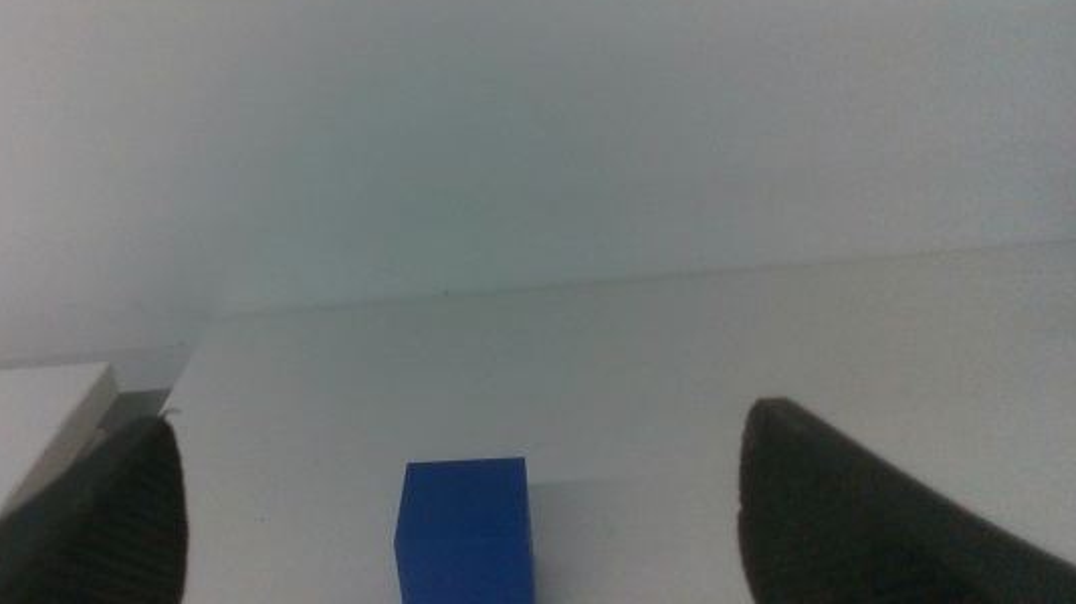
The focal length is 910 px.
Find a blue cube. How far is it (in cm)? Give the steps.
Position in the image: (465, 564)
Endpoints: (396, 537), (529, 530)
Size in pixels = √((529 - 396)² + (537 - 530)²) = 133 px
Physical size ≈ 4.9 cm
Distance = focal length · physical size / size in pixels = 910 · 4.9 / 133 = 33.5 cm
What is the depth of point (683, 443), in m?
0.462
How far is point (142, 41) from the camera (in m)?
0.587
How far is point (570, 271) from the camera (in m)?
0.642
